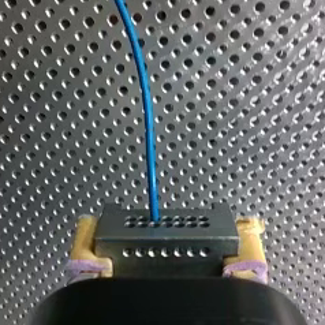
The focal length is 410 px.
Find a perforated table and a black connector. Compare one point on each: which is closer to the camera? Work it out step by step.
Perforated table: at (314, 134), depth ≈ 39.6 cm
Black connector: at (166, 229), depth ≈ 11.6 cm
Comparison: 11.6 < 39.6
Closer to the camera: black connector
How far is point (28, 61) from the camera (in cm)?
35.9
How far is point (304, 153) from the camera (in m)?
0.406
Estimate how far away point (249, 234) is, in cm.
12.3
